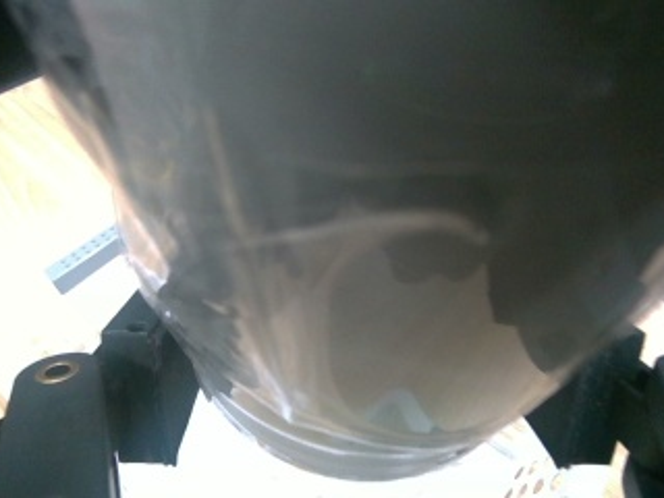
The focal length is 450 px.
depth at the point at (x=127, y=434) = 2.9 in
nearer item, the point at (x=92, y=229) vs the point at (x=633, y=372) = the point at (x=633, y=372)
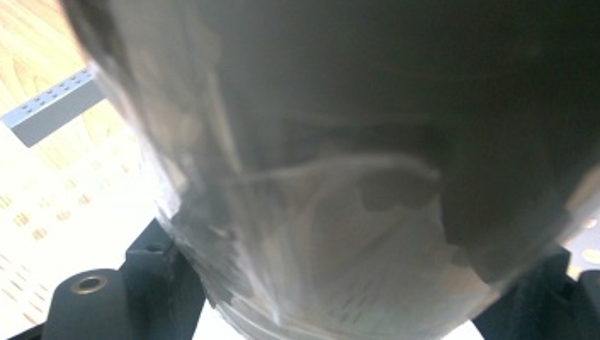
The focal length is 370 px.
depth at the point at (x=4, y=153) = 6.4 in
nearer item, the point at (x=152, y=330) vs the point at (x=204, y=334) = the point at (x=152, y=330)
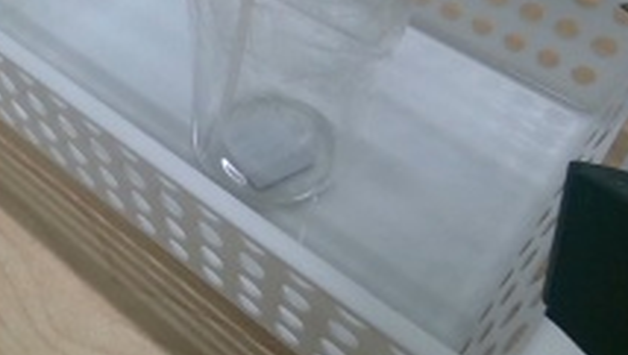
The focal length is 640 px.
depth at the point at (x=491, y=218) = 9.5 in
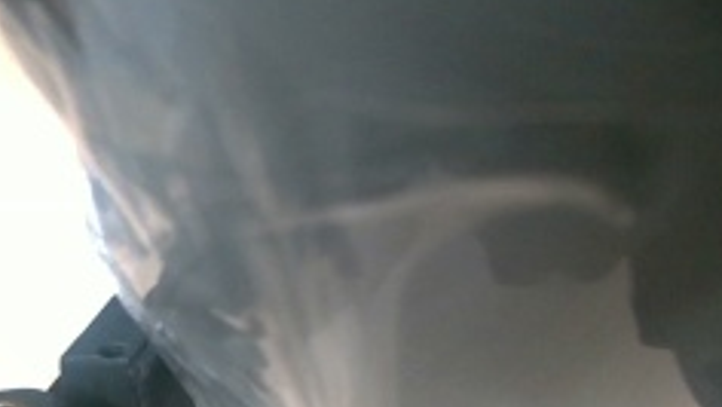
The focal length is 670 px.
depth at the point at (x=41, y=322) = 12.7 in
